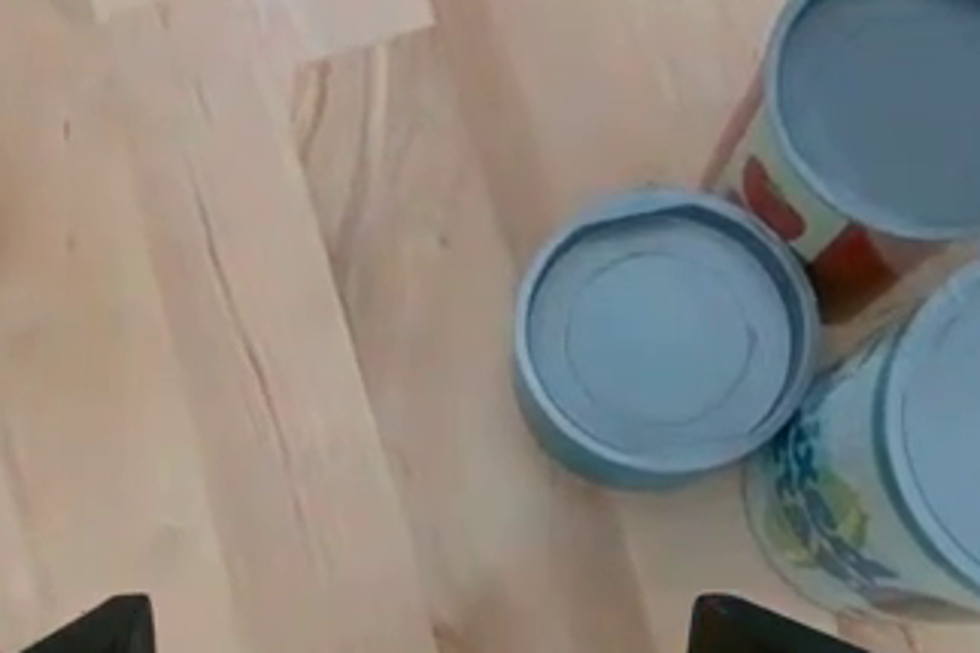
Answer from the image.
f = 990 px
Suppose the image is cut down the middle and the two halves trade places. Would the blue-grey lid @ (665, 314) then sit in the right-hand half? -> no
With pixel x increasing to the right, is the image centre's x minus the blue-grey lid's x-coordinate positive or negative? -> negative
